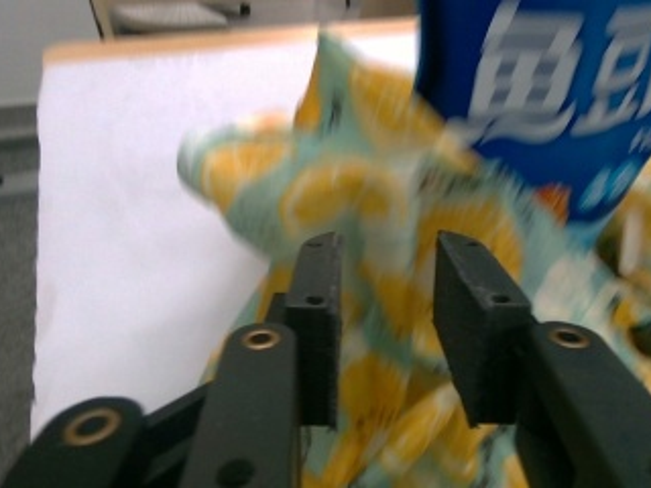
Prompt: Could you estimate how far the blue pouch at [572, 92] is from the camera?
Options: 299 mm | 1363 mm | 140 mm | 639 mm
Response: 140 mm

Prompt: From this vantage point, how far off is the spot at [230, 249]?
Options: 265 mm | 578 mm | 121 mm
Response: 265 mm

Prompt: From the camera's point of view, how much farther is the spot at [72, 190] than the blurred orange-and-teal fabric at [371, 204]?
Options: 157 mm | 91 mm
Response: 157 mm

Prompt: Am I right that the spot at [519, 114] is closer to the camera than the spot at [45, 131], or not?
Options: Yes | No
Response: Yes

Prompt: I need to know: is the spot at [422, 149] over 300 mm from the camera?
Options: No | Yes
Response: No

